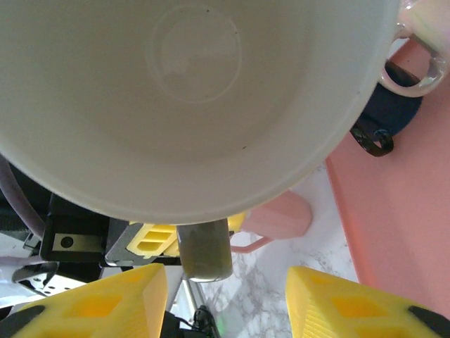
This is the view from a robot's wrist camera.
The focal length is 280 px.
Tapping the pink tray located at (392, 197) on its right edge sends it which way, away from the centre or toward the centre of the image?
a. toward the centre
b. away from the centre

a.

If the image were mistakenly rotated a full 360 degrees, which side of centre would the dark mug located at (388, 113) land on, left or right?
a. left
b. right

b.

